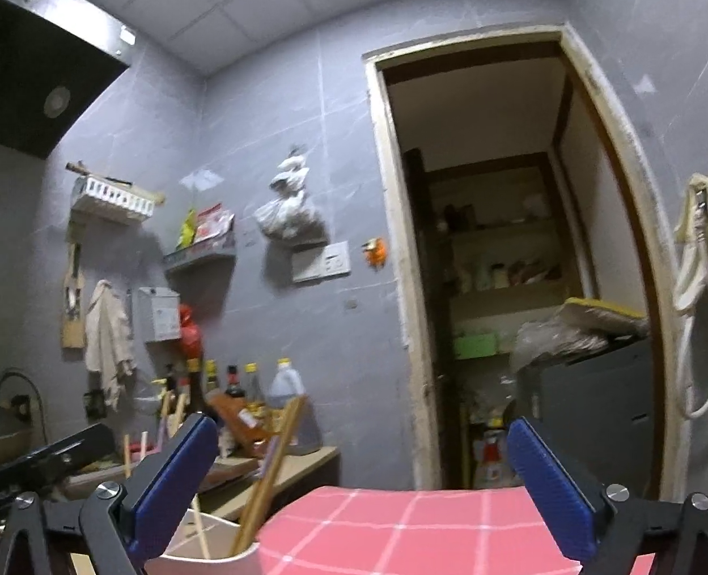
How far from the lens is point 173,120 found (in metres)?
1.153

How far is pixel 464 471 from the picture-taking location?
1.552 meters

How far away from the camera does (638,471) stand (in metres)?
0.809

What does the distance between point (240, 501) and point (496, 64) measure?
1871mm

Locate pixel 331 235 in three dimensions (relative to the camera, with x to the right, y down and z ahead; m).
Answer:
(-0.062, -0.146, 0.967)

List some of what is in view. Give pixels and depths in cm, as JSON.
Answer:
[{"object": "pink checked cloth", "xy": [447, 549], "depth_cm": 29.9}]

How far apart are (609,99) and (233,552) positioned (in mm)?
1252

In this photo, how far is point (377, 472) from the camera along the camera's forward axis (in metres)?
0.821

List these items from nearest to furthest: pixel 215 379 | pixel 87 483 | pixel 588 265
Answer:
pixel 87 483
pixel 215 379
pixel 588 265

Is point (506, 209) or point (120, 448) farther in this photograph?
point (506, 209)

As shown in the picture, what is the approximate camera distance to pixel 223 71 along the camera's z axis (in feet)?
4.337

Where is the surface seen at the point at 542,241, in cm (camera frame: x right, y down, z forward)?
(116.3, -30.8, 193.1)

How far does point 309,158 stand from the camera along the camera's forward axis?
1037 mm

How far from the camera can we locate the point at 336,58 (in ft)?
3.534

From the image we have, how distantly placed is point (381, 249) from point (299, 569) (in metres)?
0.742

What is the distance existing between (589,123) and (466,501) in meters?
1.559

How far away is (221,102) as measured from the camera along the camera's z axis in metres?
1.269

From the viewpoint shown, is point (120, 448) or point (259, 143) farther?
point (259, 143)
